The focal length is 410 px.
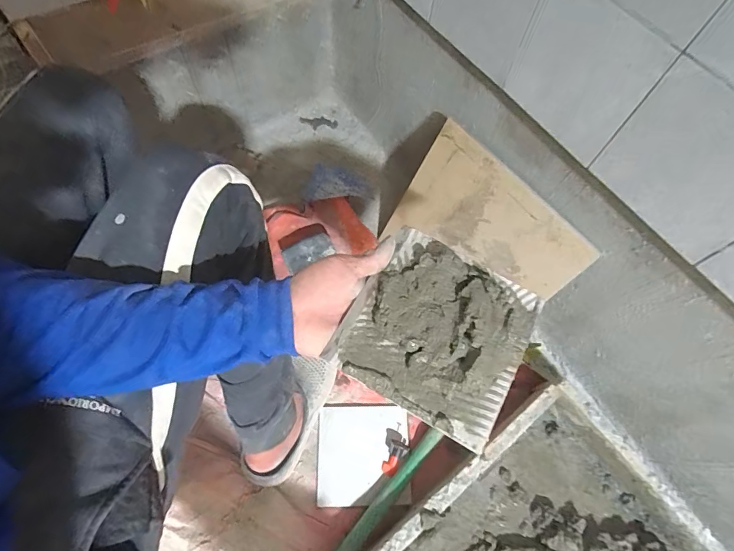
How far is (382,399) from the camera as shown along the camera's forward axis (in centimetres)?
72.3

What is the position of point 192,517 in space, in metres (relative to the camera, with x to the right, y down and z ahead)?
(-0.266, 0.368, 0.630)

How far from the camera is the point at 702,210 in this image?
0.393m

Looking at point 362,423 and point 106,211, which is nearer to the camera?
point 106,211

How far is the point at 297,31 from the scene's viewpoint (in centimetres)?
79.9

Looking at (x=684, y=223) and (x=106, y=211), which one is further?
(x=684, y=223)

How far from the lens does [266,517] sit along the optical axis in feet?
2.089

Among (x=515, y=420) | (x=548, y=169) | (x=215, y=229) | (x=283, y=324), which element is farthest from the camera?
(x=515, y=420)

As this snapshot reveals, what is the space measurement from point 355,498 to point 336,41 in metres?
0.840

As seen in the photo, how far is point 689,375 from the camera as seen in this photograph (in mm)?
533

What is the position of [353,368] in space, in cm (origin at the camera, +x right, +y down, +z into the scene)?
(-1.1, 7.5, 33.6)

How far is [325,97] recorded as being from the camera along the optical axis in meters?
0.999

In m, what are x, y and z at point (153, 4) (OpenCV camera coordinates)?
(-0.302, -0.384, 0.587)

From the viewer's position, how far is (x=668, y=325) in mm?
522

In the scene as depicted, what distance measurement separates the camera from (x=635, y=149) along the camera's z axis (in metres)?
0.419

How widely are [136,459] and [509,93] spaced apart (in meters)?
0.575

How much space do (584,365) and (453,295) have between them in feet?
1.577

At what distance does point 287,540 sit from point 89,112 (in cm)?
63.2

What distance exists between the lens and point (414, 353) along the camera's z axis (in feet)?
1.110

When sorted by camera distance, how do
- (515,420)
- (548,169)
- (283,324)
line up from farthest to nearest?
(515,420)
(548,169)
(283,324)

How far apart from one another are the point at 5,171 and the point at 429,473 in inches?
26.50

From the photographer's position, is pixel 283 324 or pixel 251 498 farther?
pixel 251 498

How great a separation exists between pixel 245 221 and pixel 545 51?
40.3cm
